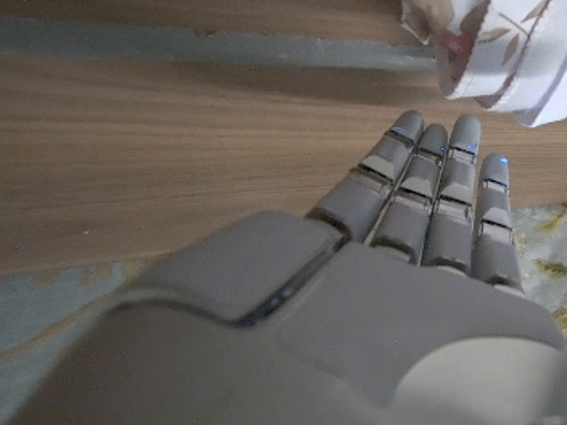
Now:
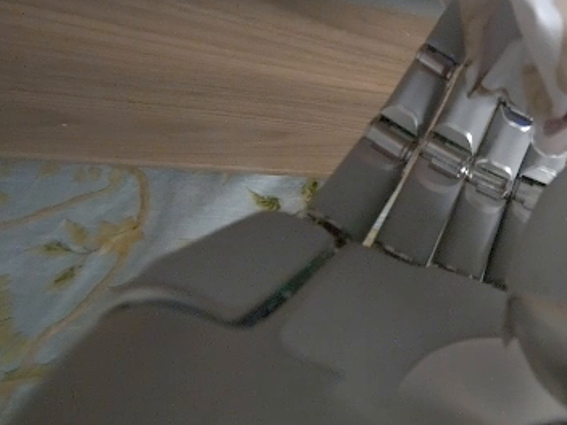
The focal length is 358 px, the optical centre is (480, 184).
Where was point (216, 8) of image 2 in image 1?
[320, 87]
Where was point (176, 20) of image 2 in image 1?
[268, 104]
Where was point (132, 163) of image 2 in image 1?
[154, 251]
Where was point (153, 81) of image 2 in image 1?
[215, 168]
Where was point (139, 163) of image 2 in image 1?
[162, 250]
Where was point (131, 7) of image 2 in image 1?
[220, 98]
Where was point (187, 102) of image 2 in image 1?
[247, 182]
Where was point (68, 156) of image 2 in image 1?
[75, 259]
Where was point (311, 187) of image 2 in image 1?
hidden
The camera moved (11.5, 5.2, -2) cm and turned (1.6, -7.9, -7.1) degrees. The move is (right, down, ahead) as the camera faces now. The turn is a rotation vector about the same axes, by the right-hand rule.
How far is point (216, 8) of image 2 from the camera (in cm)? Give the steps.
In image 1: (320, 87)
Lens distortion: small, but non-square pixels can throw off triangulation
Depth ≈ 22.9 cm
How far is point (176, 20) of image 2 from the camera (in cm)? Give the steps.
In image 1: (268, 104)
Lens distortion: small, but non-square pixels can throw off triangulation
Depth ≈ 23.3 cm
